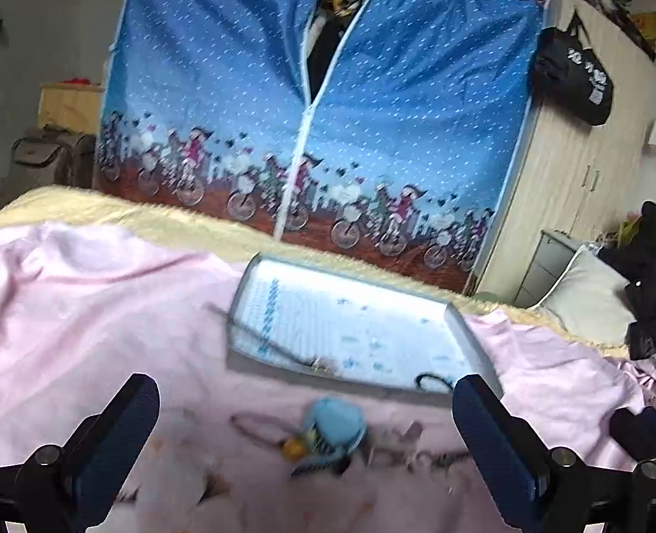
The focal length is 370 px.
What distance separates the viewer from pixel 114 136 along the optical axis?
111.6 centimetres

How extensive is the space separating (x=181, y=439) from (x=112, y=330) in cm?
16.2

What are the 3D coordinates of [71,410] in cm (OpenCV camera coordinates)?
(-18.2, 10.3, 20.1)

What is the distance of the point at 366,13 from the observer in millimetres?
998

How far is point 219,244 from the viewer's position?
0.621 metres

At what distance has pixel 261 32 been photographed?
1.017 m

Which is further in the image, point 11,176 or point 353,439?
point 11,176

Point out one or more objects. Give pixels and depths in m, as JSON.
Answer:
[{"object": "tray", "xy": [473, 347], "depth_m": 0.527}, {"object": "blue heart", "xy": [336, 424], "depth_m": 0.306}]

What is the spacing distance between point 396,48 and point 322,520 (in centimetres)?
126.9

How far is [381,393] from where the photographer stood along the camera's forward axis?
15.26 inches

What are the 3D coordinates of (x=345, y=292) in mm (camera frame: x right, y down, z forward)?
(29, 43, 603)

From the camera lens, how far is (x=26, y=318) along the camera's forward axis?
0.267 m

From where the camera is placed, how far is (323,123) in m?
1.127

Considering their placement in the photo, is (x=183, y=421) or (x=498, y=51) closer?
(x=183, y=421)

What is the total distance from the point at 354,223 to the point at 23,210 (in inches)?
39.17

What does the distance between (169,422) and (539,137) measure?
1.507m

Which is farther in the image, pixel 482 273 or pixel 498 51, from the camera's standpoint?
pixel 482 273

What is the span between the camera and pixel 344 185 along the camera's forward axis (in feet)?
3.934
